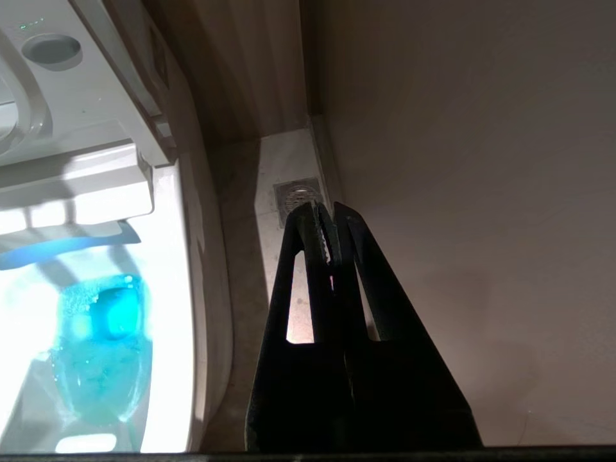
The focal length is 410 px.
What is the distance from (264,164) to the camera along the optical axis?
967 millimetres

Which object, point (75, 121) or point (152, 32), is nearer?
point (75, 121)

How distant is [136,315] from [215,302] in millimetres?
173

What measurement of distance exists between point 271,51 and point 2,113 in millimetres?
436

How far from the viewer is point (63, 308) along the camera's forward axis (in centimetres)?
62.6

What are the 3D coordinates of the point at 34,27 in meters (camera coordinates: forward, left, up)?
(0.299, 0.207, 0.154)

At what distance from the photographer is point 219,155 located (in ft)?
3.205

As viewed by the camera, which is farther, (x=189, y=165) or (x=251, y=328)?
(x=251, y=328)

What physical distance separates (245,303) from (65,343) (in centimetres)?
34.1

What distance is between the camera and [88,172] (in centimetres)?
45.0

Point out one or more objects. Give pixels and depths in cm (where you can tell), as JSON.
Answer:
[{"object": "toilet bowl", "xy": [172, 289], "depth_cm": 44.2}, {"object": "floor drain", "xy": [298, 195]}]

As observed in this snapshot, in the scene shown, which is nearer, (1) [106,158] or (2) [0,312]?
(1) [106,158]

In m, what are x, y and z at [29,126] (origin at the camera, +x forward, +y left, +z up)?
(0.382, 0.268, 0.100)

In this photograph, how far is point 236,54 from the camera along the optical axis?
0.714m

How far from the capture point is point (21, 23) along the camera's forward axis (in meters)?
0.294

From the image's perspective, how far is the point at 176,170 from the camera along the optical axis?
0.488 m

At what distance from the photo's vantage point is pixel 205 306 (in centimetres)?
46.9
